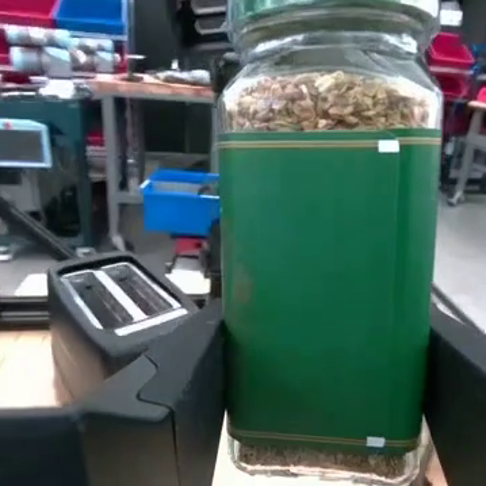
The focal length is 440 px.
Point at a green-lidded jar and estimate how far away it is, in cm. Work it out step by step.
Location: (330, 99)
Endpoints: (222, 236), (433, 243)
Apparent span = √((433 − 222)² + (243 − 236)²) = 211 px
Real span ≈ 4.1 cm
Depth = focal length × real span / apparent span = 440 × 4.1 / 211 = 8.5 cm
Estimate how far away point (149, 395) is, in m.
0.06
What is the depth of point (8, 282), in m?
2.20
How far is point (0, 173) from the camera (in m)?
2.29
